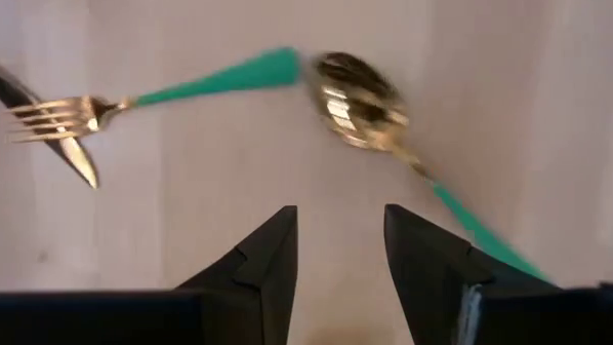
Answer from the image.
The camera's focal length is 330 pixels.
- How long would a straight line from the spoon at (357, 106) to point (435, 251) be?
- About 0.105 m
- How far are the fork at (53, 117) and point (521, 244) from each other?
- About 0.281 m
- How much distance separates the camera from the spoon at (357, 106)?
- About 0.164 m
